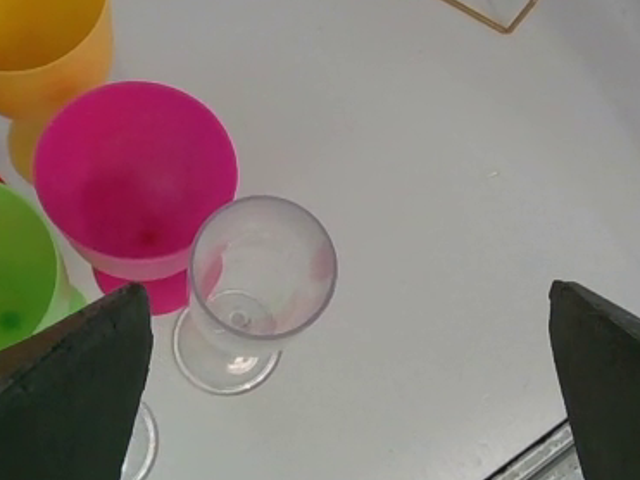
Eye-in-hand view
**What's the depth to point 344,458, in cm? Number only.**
43.6

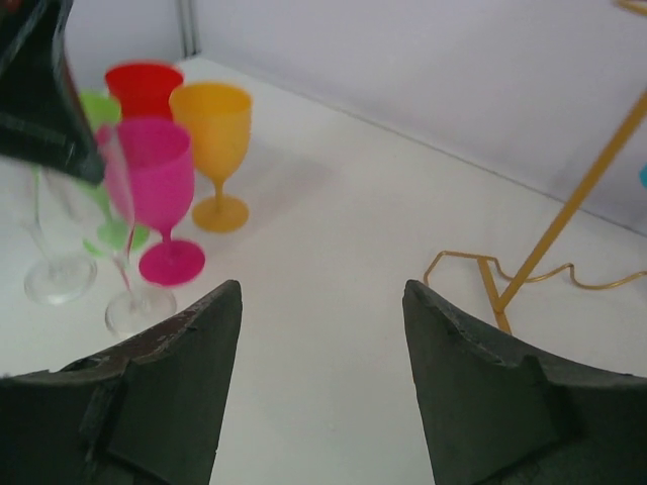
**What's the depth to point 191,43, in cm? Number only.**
89.5

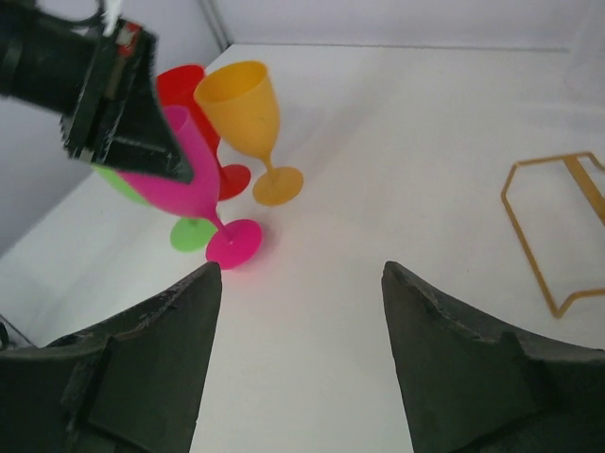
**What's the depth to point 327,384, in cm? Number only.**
33.9

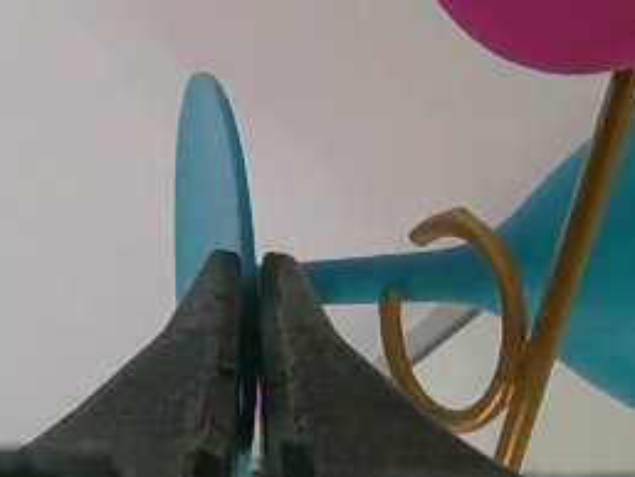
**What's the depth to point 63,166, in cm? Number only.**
49.3

